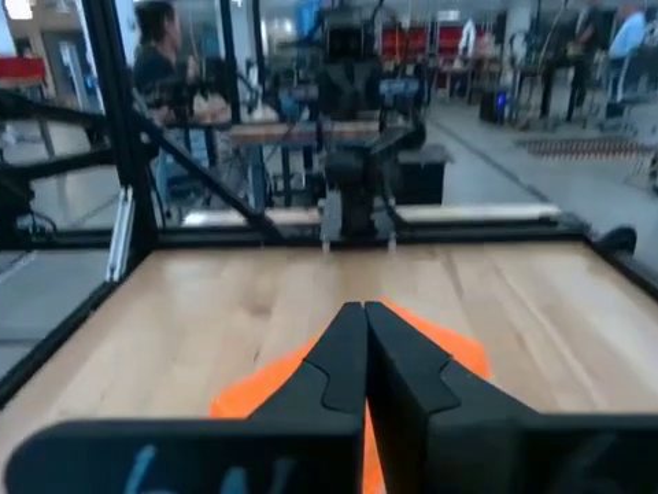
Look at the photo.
depth reading for the surface at (362, 236) (meters) = 0.73
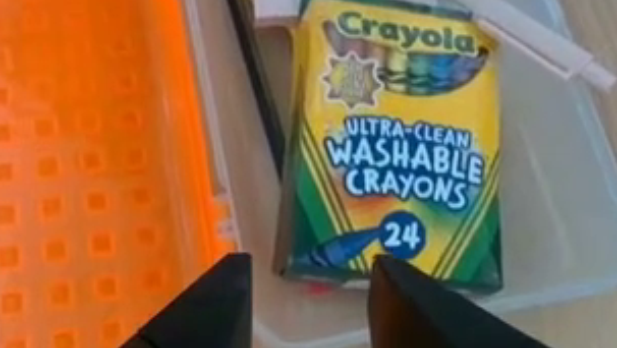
depth reading for the surface at (485, 139) (meters) = 0.23
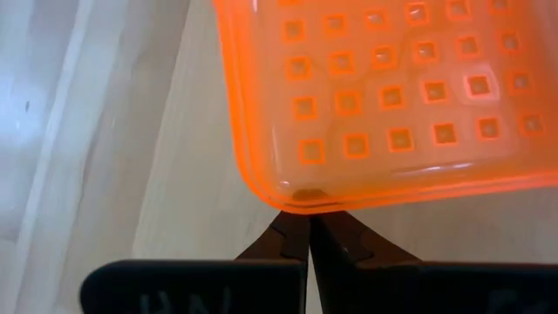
depth reading for the surface at (164, 292) (meters) = 0.04
